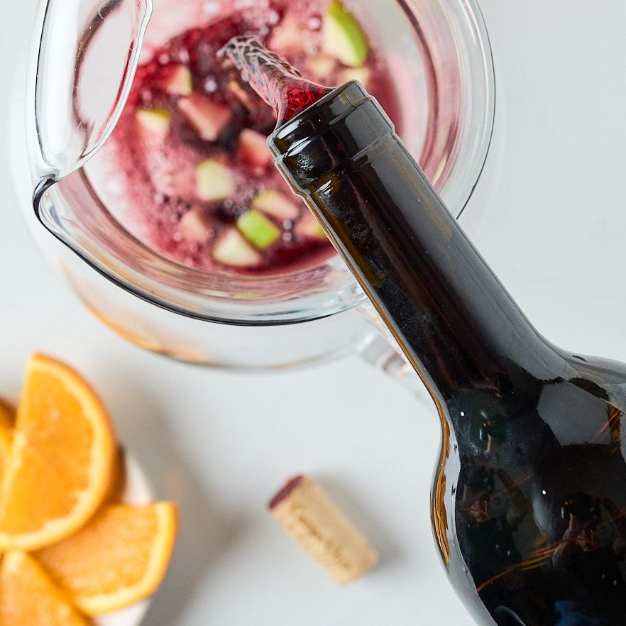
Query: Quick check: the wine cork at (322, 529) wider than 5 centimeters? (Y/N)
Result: N
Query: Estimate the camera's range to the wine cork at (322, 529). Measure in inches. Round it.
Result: 22 inches from the camera.
